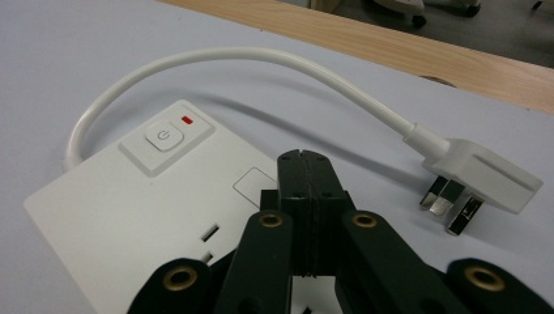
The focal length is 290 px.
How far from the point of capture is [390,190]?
14.7 cm

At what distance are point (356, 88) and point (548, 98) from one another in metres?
0.200

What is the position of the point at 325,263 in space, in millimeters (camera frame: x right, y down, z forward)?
(14, 29, 78)

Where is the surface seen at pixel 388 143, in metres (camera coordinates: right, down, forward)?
(0.066, -0.008, 0.167)

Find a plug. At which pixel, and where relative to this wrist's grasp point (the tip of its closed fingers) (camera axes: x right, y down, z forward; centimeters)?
(478, 177), offset (7.3, 0.2, 0.1)

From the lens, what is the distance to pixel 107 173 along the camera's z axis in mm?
123

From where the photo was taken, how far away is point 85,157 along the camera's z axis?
0.524 feet

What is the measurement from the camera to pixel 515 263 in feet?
0.408

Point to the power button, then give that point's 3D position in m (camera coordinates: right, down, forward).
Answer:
[162,138], at (-0.053, -0.009, 0.133)

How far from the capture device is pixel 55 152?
0.162 meters

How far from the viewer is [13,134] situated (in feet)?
0.559

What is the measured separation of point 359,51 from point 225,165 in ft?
0.644

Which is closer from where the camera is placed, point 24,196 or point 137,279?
point 137,279

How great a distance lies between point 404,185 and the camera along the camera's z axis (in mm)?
149

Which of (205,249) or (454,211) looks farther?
(454,211)

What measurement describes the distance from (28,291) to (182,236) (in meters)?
0.074

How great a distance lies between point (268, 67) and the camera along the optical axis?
8.30 inches

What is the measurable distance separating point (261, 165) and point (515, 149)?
0.151 meters

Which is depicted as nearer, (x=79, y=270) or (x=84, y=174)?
(x=79, y=270)
